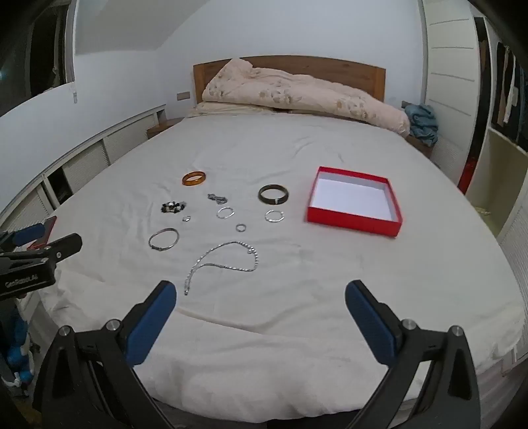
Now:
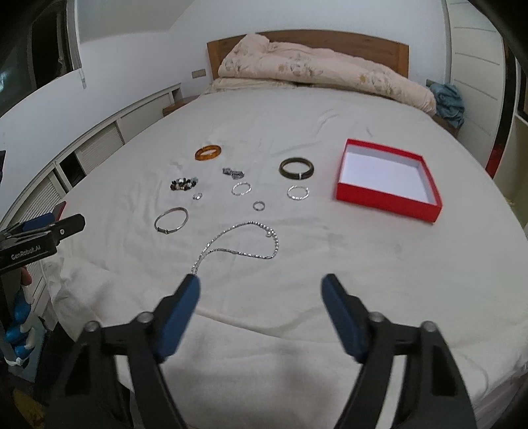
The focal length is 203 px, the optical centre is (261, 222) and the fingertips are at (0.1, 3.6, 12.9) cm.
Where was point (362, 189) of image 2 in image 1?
[330, 212]
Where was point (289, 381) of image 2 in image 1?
[272, 370]
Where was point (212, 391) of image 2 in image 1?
[210, 379]
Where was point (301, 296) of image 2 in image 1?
[277, 300]
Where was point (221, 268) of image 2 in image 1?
[210, 279]
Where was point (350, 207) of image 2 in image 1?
[319, 228]
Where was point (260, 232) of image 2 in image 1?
[243, 250]
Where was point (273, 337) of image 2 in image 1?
[256, 334]
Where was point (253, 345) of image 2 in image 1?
[241, 340]
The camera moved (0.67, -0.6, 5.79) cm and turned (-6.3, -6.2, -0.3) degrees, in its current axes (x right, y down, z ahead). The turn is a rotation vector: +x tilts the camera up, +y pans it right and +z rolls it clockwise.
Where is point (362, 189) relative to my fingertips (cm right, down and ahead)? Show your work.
In image 1: (330, 212)
Lens distortion: too large to triangulate
Depth ≈ 30.4 cm
Right of the camera ≈ 16.7 cm
Down from the camera ≈ -5.4 cm
Offset = (right, down, depth) − fingertips = (16.7, -5.4, 30.4) − (0.1, 3.6, 12.9) = (16.6, -9.0, 17.5) cm
If I closed now, would that point be between the fingertips? no
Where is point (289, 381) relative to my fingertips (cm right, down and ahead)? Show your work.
In image 1: (272, 370)
Lens distortion: too large to triangulate
Depth ≈ 15.9 cm
Right of the camera ≈ 2.8 cm
Down from the camera ≈ 16.4 cm
Offset = (right, down, depth) − fingertips = (2.8, 16.4, 15.9) − (0.1, 3.6, 12.9) = (2.7, 12.8, 3.0) cm
If I closed now, would that point be between the fingertips? no
